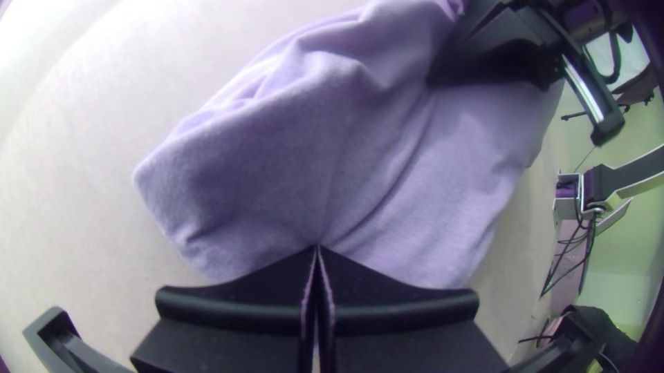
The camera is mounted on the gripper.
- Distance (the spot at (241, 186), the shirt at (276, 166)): 0.6 in
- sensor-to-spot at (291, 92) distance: 3.4 in
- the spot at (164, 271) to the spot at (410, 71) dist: 6.5 in
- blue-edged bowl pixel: Not in view
